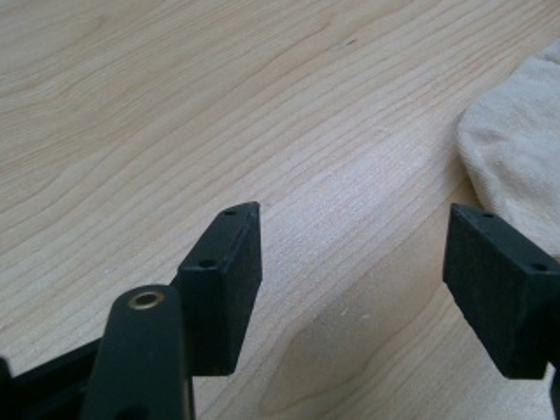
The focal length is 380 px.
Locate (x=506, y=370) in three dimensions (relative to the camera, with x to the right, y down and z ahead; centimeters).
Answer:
(4.5, 3.2, 7.0)

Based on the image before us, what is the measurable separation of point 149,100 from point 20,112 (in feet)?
0.21

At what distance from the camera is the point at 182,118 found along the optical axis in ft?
0.61

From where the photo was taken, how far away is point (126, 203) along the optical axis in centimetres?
16.4

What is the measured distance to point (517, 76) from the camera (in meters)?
0.18

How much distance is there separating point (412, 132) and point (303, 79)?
0.06 m

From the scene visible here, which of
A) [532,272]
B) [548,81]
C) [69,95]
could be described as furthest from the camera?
[69,95]

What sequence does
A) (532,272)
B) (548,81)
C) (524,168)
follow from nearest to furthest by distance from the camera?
(532,272) < (524,168) < (548,81)

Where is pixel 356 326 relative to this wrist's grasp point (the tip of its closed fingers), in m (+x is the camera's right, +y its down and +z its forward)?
(0.006, 0.033, 0.017)

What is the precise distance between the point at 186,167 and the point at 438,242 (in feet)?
0.36

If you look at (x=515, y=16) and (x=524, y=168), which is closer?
(x=524, y=168)

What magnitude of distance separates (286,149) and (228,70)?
0.203ft

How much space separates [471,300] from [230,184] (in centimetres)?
10.8

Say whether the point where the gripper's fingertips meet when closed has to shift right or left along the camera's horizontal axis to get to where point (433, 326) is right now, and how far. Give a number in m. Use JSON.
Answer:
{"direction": "right", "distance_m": 0.032}

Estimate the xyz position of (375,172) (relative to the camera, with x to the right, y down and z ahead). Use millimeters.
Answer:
(41, -16, 160)

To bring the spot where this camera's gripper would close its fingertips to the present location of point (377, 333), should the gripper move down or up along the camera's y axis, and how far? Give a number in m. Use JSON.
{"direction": "down", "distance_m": 0.035}

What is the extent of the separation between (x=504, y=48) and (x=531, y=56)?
15 millimetres

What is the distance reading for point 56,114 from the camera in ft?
0.64

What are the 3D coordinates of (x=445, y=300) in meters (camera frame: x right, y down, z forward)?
(0.059, 0.032, 0.130)

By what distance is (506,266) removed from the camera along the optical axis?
7.0cm

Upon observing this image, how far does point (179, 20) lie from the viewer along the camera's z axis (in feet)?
0.74

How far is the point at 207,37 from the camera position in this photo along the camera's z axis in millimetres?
216

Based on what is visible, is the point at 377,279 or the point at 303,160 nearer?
the point at 377,279

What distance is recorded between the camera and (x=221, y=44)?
0.21 meters

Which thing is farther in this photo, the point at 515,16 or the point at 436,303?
the point at 515,16

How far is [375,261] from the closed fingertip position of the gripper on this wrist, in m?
0.03

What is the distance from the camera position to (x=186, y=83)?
0.650 ft
